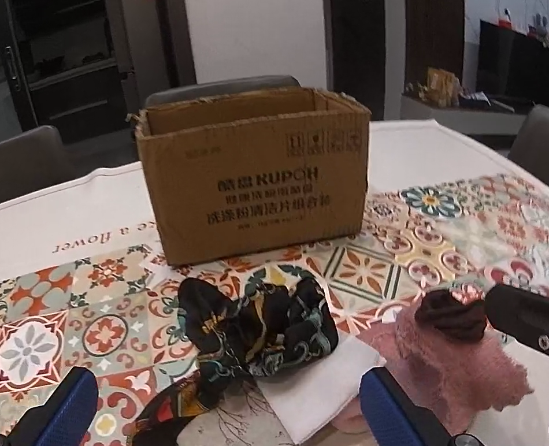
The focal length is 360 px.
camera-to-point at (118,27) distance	134.6 cm
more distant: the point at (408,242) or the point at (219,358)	the point at (408,242)
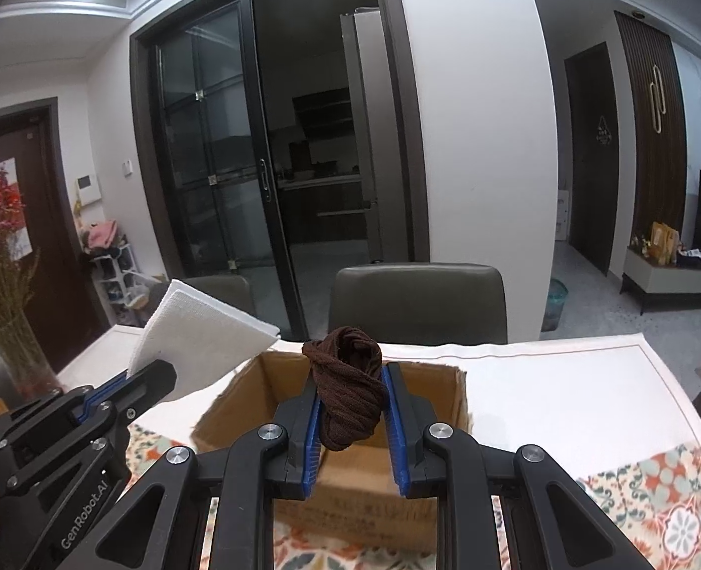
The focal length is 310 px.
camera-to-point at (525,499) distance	5.0 cm
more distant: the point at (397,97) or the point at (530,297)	the point at (530,297)
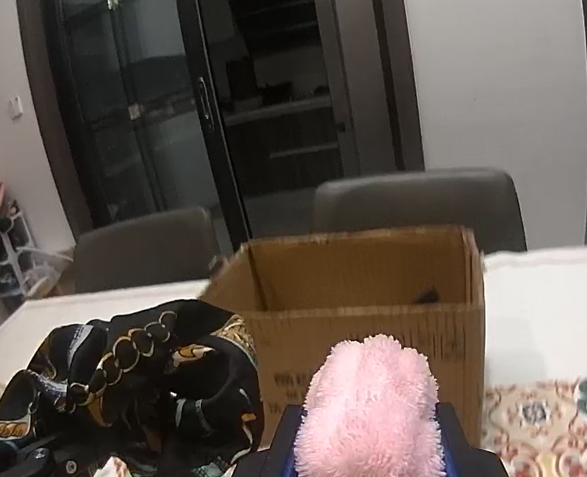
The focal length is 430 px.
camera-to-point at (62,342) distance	14.5 cm
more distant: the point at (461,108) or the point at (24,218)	the point at (24,218)
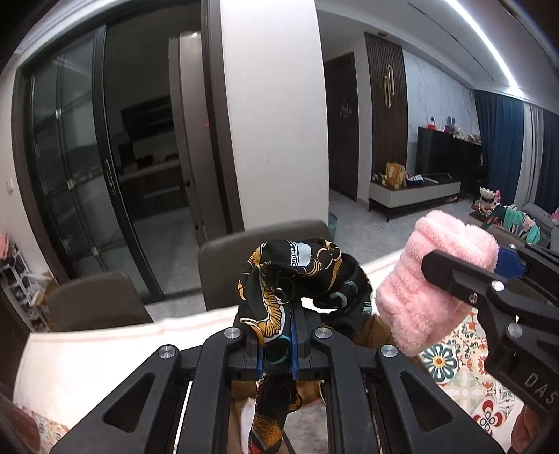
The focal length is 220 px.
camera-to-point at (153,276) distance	139.1 cm
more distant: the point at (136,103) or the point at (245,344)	the point at (136,103)
